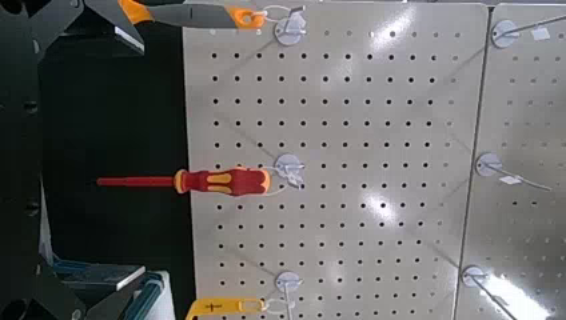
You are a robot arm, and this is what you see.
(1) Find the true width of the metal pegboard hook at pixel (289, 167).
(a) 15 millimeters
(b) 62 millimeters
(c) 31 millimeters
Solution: (c) 31 millimeters
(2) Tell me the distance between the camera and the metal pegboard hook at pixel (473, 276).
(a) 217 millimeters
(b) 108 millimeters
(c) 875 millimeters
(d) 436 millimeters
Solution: (d) 436 millimeters
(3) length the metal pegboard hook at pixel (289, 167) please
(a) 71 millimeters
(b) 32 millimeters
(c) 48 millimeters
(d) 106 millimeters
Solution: (c) 48 millimeters
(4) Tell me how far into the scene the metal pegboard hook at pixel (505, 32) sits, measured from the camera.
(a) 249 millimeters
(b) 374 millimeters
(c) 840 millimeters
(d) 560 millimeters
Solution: (b) 374 millimeters
